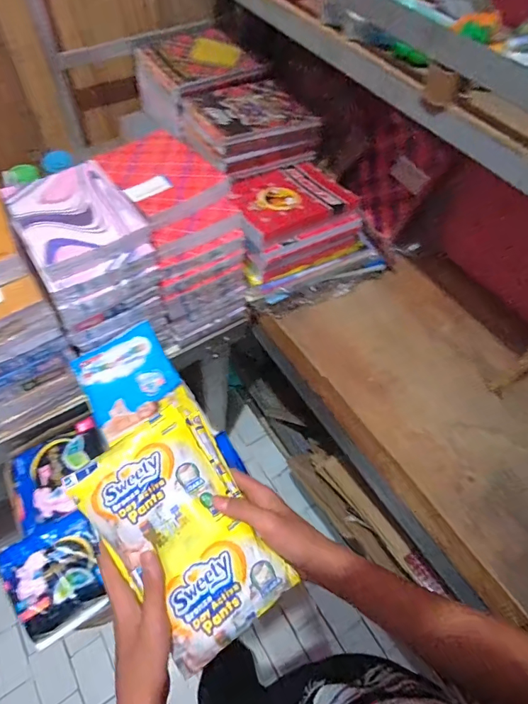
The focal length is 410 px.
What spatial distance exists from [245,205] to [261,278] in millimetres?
152

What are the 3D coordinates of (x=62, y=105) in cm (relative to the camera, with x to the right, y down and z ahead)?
(-46.8, -57.2, 88.8)

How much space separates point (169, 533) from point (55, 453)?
0.384 m

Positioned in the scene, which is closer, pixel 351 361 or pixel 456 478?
pixel 456 478

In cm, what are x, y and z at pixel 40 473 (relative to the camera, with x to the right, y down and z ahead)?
(-37.5, 20.1, 65.5)

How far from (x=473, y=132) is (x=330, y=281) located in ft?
1.337

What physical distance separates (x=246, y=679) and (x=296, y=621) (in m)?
0.322

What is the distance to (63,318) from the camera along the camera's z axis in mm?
595

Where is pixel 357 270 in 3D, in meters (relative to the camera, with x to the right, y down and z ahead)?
(0.206, -0.186, 0.928)

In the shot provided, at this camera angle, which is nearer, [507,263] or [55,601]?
[55,601]

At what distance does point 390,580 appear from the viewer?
0.413 m

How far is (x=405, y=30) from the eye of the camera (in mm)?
562

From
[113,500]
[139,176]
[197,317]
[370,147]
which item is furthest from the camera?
[370,147]

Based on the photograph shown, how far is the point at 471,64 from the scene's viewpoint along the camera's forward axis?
0.540 metres

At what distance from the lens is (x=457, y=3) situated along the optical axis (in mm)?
678

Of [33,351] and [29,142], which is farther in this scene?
[29,142]

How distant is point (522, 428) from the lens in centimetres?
80.7

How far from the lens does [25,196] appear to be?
60.5 centimetres

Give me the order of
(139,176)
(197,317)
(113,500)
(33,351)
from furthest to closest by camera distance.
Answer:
(197,317), (139,176), (33,351), (113,500)

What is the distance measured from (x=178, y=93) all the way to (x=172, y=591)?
895 millimetres

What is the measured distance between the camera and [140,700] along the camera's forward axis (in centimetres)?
33.9

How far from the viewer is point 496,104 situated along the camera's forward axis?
554 mm

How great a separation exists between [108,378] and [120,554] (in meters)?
0.294
